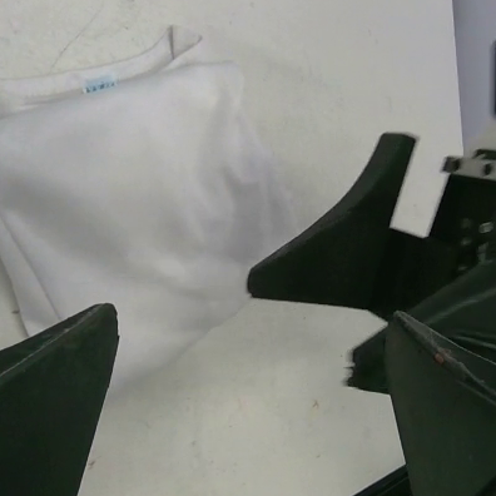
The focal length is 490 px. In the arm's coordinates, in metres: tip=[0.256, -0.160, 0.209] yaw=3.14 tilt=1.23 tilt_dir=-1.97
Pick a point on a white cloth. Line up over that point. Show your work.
White cloth: at (130, 188)
Spot straight below the gripper: (10, 328)
Error right in the image: about 0.070 m
Error up in the image: about 0.100 m
Image right, in the arm's axes = (cos(yaw), sin(yaw)) = (cos(3.14), sin(3.14)) = (-1.000, 0.002)
Image up, in the arm's axes = (-sin(yaw), cos(yaw)) = (-0.002, -1.000)
Move = error right * image right + error up * image up = 0.070 * (-1.000, 0.002) + 0.100 * (-0.002, -1.000) = (-0.070, -0.100) m
Target = tip + move = (0.256, -0.160) + (-0.070, -0.100) = (0.186, -0.260) m
Distance to move = sqrt((-0.070)^2 + (-0.100)^2) = 0.122 m
Lined up before the move (within 0.02 m)? 0.122 >= 0.02, so no
